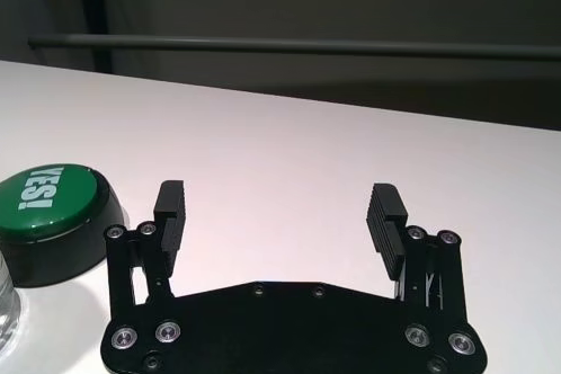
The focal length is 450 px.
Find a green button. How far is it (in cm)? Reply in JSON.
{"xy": [46, 220], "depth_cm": 23.8}
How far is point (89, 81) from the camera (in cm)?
50.7
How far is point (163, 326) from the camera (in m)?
0.107
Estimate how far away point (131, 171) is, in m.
0.355
